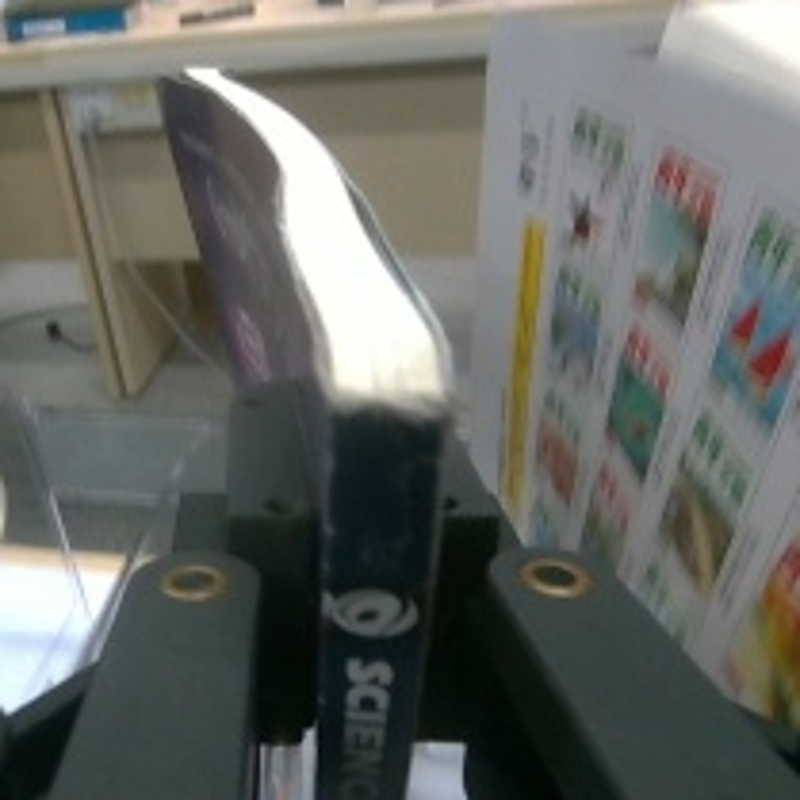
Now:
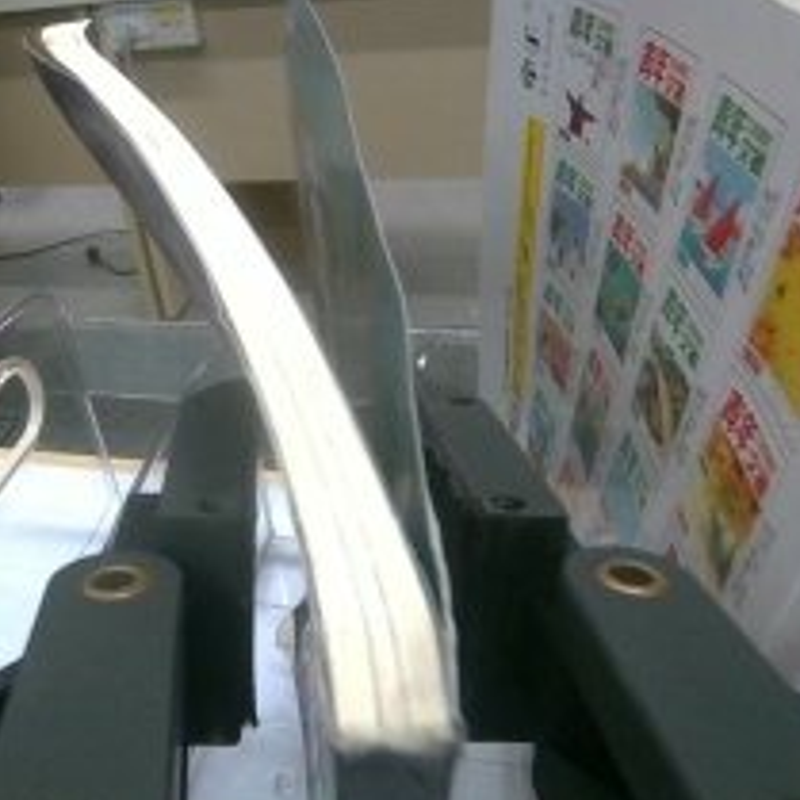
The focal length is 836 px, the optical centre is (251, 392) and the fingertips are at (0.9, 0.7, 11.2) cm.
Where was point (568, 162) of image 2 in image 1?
[573, 266]
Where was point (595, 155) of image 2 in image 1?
[605, 260]
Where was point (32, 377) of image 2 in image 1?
out of view
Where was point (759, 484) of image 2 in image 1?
out of view
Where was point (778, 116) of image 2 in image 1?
out of view
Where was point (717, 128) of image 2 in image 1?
[759, 243]
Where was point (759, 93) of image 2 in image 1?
out of view
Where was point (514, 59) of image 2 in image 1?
[510, 156]
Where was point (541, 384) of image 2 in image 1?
[542, 492]
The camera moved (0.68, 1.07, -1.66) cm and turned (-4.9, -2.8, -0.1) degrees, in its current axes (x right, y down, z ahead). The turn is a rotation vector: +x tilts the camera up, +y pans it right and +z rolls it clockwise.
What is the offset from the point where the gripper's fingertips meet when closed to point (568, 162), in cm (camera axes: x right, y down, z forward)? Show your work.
In image 1: (573, 266)
Lens distortion: small
Corrected for the turn = (573, 266) rotated by (4.9, 2.8, 0.1) degrees = (627, 189)
Parallax in x = 627 − 568 = 59 px
Pixels from centre = 627 − 251 = 376 px
Depth = (focal length × move right − pixels from centre × move ahead) ÷ parallax = (836 × 0.68 − 376 × (-1.66)) ÷ 59 = (568.48 − (-624.16)) ÷ 59 = 1192.64 ÷ 59 = 20.2 cm
Right of the camera = (x − centre x) × depth ÷ focal length = (568 − 251) × 20.2 ÷ 836 = 7.7 cm
Down from the camera = (y − centre y) × depth ÷ focal length = (162 − 392) × 20.2 ÷ 836 = -5.6 cm
Offset = (right, down, depth) − fingertips = (7.7, -5.6, 20.2) − (0.9, 0.7, 11.2) = (6.8, -6.3, 9.0) cm
Between the fingers? no
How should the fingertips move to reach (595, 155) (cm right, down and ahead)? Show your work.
In image 1: (605, 260)
Lens distortion: small
Corrected for the turn = (605, 260) rotated by (4.9, 2.8, 0.1) degrees = (661, 182)
Parallax in x = 661 − 595 = 66 px
Pixels from centre = 661 − 251 = 410 px
Depth = (focal length × move right − pixels from centre × move ahead) ÷ parallax = (836 × 0.68 − 410 × (-1.66)) ÷ 66 = (568.48 − (-680.6)) ÷ 66 = 1249.08 ÷ 66 = 18.9 cm
Right of the camera = (x − centre x) × depth ÷ focal length = (595 − 251) × 18.9 ÷ 836 = 7.8 cm
Down from the camera = (y − centre y) × depth ÷ focal length = (155 − 392) × 18.9 ÷ 836 = -5.4 cm
Offset = (right, down, depth) − fingertips = (7.8, -5.4, 18.9) − (0.9, 0.7, 11.2) = (6.9, -6.1, 7.7) cm
Between the fingers? no
